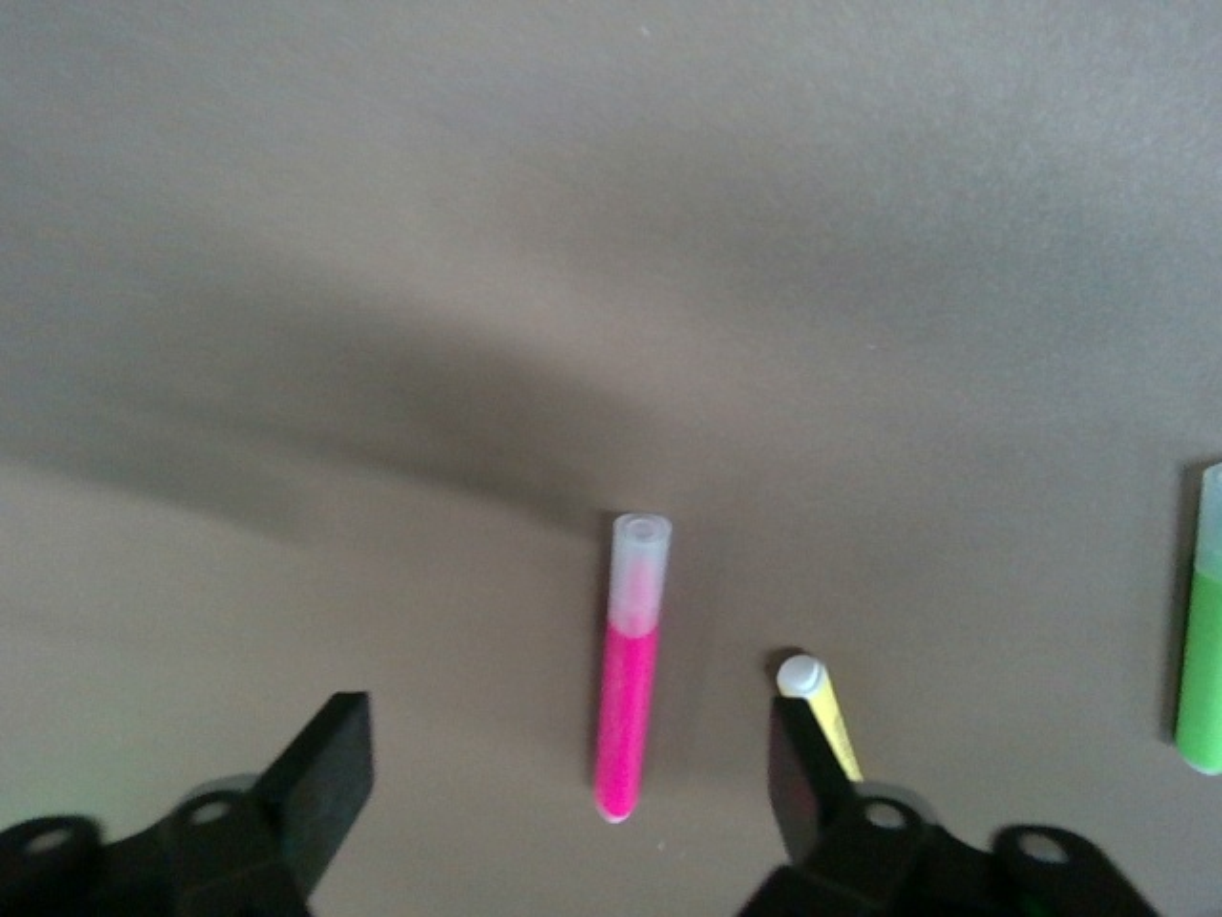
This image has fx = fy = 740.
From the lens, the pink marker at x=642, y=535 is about 0.21 m away.
